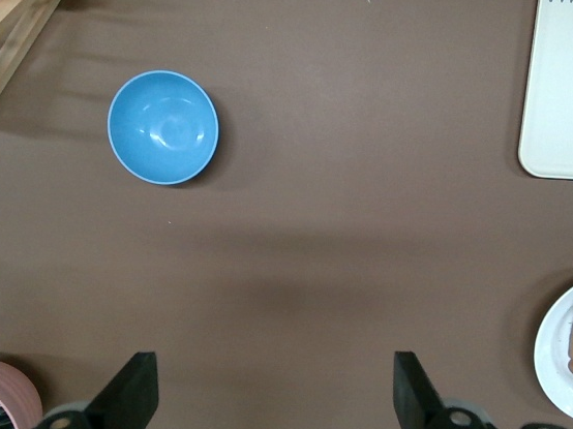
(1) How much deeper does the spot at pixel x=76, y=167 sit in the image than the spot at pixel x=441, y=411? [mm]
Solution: 439
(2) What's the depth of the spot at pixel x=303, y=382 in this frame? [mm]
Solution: 573
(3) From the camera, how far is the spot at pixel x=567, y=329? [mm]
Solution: 530
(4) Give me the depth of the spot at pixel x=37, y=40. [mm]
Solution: 526
